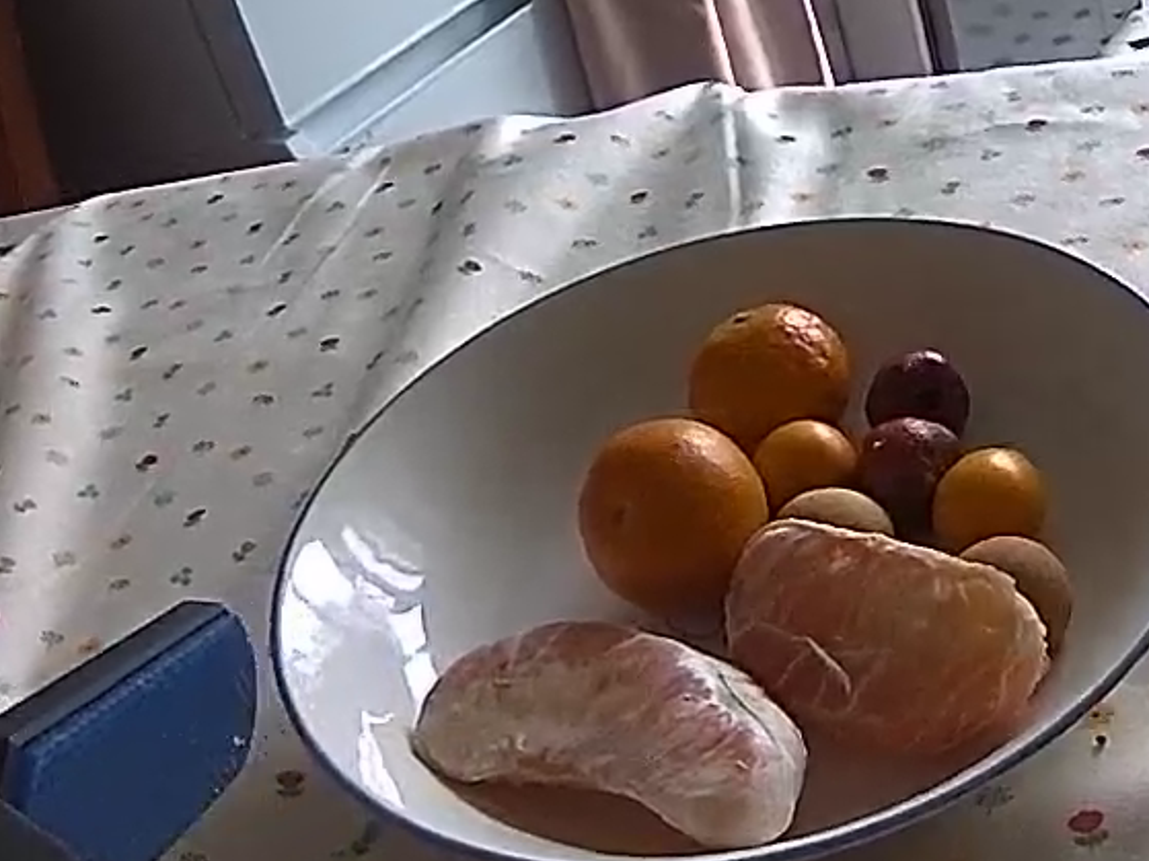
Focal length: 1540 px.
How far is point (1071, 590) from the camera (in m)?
0.297
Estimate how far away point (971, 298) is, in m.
0.377
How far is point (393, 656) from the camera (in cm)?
32.4
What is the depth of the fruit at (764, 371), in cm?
36.9
